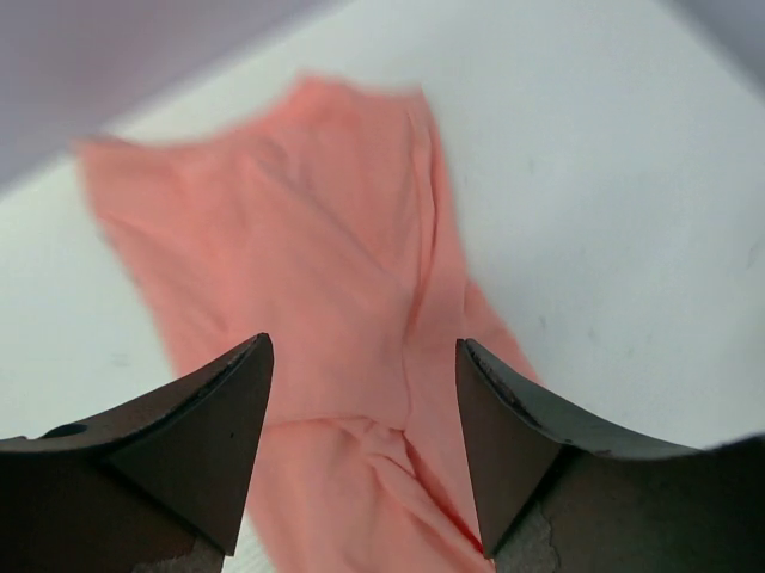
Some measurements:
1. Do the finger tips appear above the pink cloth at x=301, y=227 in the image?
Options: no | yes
no
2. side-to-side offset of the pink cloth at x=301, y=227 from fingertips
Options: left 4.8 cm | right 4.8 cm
left 4.8 cm
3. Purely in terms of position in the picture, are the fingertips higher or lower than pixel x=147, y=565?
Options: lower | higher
higher
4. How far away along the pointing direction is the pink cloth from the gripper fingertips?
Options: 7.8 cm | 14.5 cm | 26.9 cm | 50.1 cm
14.5 cm
